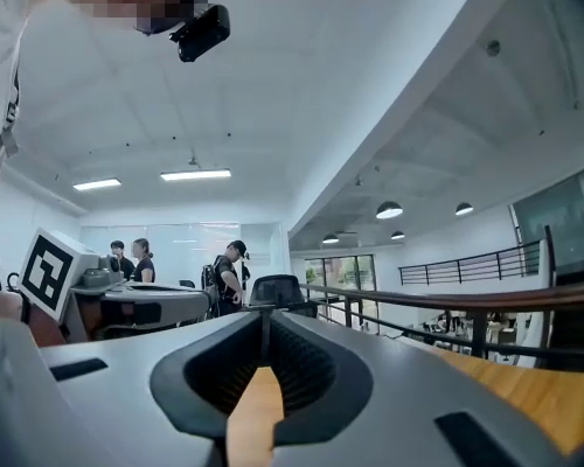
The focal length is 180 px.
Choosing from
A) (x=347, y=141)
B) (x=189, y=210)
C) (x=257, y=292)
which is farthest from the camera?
(x=189, y=210)

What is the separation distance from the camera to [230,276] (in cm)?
165.7

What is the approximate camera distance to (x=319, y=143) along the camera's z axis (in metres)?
2.121

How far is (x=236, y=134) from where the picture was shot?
9.716ft

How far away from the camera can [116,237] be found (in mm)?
3082

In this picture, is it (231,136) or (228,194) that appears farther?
(228,194)

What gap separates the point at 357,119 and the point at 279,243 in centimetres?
297.2

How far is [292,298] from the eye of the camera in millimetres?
1096

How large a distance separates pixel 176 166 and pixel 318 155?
3078mm

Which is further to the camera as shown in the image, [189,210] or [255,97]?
[189,210]

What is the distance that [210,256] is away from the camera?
11.715ft

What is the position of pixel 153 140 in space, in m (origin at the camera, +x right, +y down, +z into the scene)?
(-2.682, -1.858, 2.625)

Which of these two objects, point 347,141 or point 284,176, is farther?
point 284,176

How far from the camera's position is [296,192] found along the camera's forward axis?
3.345 meters

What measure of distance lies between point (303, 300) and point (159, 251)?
3706 millimetres

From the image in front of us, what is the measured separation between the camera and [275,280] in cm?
109.7

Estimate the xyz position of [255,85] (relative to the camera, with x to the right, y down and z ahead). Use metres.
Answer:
(-0.481, -2.158, 2.092)

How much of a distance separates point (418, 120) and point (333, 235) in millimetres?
4124

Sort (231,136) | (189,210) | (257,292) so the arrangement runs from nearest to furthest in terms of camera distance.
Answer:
(257,292) → (231,136) → (189,210)

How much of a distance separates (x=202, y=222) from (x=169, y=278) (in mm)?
1444

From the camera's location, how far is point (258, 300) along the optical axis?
3.478ft

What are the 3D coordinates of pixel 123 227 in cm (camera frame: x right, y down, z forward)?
(-404.4, -14.9, 317.0)

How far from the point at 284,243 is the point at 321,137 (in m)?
2.380
